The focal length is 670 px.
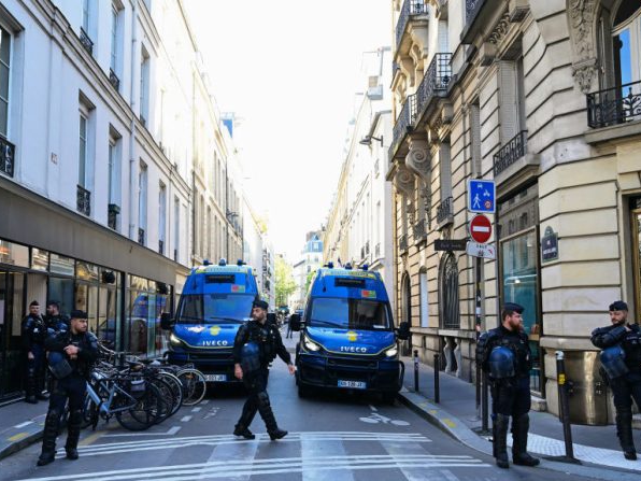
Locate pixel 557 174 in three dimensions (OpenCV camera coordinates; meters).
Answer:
(3.75, -1.04, 10.79)

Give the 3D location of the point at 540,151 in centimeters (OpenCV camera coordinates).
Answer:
(373, -152, 1155)

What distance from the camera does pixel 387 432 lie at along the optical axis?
9.93m

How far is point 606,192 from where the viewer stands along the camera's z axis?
1030cm

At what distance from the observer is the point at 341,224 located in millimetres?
62362

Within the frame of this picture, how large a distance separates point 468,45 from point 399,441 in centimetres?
1128

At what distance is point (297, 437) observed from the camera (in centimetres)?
903

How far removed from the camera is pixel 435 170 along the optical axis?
69.6 feet

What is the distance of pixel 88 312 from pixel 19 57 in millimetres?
6858

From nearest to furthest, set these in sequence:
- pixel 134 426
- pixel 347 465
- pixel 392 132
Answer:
pixel 347 465 < pixel 134 426 < pixel 392 132

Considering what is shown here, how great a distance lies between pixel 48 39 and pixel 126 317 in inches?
391

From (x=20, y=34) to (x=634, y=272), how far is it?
446 inches

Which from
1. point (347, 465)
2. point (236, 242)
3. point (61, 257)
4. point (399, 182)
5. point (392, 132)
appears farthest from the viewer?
point (236, 242)

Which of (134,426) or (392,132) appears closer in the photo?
(134,426)

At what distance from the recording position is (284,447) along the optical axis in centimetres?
832

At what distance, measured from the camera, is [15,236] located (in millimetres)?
11643

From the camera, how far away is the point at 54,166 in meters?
13.8

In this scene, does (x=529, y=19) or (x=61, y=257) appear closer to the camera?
(x=529, y=19)

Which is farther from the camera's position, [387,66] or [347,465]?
[387,66]

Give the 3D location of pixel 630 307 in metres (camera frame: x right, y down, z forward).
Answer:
(4.55, 0.98, 10.08)

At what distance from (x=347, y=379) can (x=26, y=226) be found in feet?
21.7

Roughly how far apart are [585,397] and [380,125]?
83.5 ft

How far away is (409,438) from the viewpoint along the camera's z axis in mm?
9428
